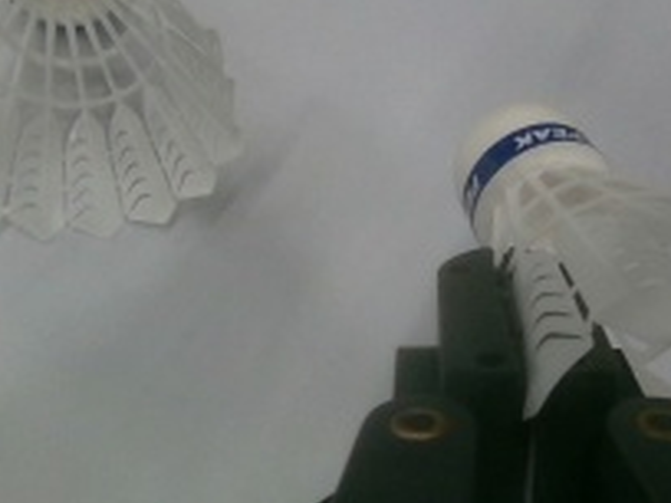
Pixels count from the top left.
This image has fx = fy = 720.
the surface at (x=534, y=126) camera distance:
10.1 cm
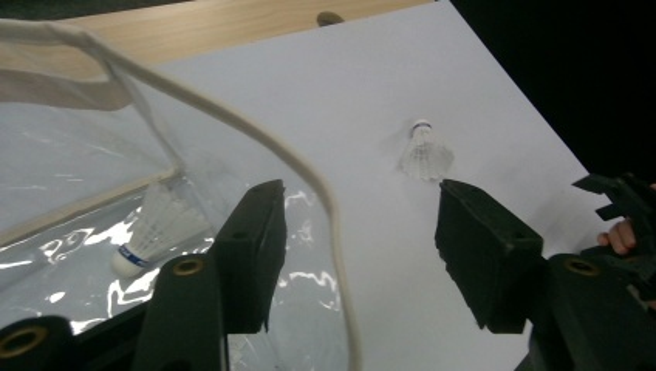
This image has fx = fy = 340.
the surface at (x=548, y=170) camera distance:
51.8 cm
